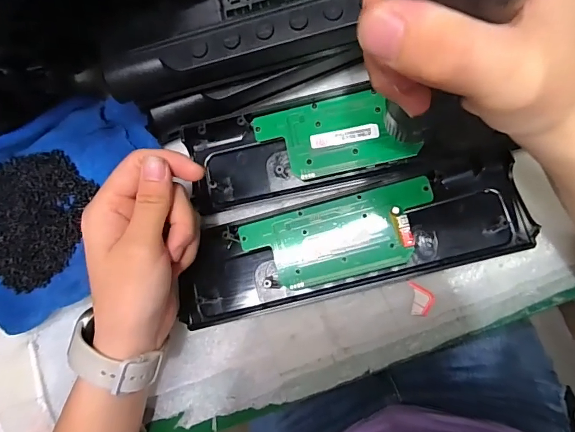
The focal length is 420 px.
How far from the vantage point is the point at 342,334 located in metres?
0.30

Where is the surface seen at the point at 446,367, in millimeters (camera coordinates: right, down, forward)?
(177, 169, 469)

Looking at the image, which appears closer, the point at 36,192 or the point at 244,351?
the point at 244,351

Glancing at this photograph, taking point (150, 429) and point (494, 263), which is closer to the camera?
point (494, 263)

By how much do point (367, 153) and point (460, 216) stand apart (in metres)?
0.08

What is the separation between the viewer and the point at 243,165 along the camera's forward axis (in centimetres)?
32.3

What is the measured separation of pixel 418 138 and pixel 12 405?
1.224ft

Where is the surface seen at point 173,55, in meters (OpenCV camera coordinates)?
(-0.074, -0.104, 0.272)

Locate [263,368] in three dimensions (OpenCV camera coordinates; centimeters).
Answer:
(-1.7, 11.1, 30.7)

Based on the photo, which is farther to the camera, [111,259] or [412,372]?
[412,372]

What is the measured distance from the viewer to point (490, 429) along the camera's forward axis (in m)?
0.41

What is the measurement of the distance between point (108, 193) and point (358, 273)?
0.17m

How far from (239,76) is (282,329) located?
185mm

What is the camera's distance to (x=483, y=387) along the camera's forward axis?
446 mm

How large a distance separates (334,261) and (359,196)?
0.162 feet

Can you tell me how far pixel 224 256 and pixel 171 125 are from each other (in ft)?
0.35

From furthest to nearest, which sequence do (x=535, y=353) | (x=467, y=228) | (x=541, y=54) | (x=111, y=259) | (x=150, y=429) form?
(x=535, y=353) → (x=150, y=429) → (x=467, y=228) → (x=111, y=259) → (x=541, y=54)

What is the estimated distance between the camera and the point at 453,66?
0.12m

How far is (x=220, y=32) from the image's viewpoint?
26.4 centimetres

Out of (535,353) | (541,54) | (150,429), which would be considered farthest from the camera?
(535,353)

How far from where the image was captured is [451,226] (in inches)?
11.39

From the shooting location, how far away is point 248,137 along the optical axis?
324mm

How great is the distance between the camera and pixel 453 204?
29.0 centimetres
